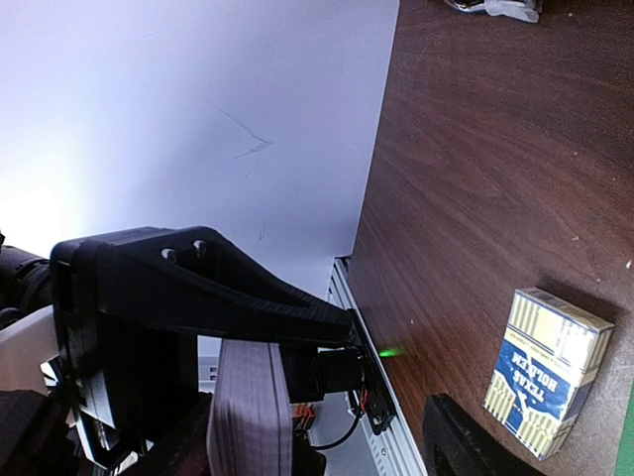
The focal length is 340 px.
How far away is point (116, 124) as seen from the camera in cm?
41.7

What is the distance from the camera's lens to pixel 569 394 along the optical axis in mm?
132

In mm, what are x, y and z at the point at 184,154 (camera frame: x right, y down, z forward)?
(-206, -122, 467)

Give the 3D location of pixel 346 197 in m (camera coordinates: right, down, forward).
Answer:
(0.040, -0.062, 0.550)

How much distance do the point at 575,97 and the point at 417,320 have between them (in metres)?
0.259

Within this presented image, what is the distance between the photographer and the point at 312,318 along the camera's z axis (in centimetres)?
9.9

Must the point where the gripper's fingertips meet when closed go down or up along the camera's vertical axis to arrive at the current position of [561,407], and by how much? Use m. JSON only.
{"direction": "down", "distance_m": 0.040}

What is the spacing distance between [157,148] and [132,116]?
0.207 ft

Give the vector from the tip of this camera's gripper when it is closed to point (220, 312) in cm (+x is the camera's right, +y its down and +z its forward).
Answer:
(-3.1, -3.2, -0.1)

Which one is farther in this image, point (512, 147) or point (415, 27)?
point (415, 27)

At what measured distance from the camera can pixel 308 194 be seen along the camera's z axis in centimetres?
53.8

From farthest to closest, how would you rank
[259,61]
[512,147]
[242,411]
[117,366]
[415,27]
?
[259,61] → [415,27] → [512,147] → [117,366] → [242,411]

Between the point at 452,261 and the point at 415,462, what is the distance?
0.769 ft

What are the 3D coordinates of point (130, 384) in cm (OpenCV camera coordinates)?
(-7.1, 5.5, 10.2)

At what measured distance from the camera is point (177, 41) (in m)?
0.377

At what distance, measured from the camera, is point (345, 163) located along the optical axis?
1.674 ft

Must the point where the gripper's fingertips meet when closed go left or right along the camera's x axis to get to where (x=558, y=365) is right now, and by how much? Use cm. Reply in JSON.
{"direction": "right", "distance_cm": 12.8}

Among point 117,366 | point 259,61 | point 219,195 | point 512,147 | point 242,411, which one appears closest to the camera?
point 242,411

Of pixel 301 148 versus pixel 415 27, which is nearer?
pixel 415 27

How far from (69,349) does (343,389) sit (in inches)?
15.85

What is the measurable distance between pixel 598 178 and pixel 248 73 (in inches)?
16.76

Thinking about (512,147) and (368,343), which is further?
(368,343)

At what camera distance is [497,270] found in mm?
226

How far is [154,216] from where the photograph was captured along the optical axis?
50.8 centimetres

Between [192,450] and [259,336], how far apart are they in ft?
0.126

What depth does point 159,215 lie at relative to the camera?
51.1 cm

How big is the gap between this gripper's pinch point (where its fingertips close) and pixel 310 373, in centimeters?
34.2
